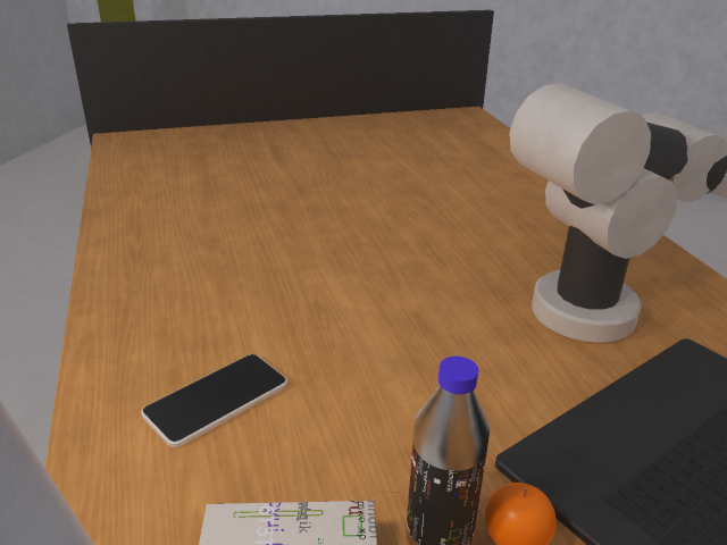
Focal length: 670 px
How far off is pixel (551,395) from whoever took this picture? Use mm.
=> 782 mm
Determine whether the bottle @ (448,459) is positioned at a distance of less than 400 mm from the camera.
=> no
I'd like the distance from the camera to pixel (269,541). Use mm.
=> 549 mm
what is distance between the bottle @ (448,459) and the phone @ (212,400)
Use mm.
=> 326 mm
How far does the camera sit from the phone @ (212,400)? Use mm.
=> 751 mm
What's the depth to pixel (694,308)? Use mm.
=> 947 mm
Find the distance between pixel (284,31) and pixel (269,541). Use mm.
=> 1234 mm
